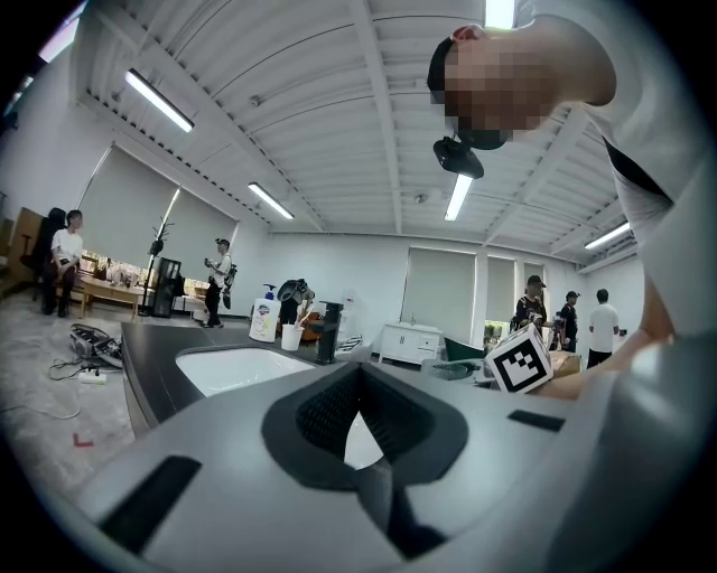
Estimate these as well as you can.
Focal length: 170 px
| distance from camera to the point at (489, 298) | 3.1m |
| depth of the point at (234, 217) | 3.6m |
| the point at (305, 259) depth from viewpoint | 4.3m |
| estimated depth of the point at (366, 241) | 4.0m |
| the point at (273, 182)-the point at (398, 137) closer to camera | the point at (398, 137) |
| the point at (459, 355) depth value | 2.4m |
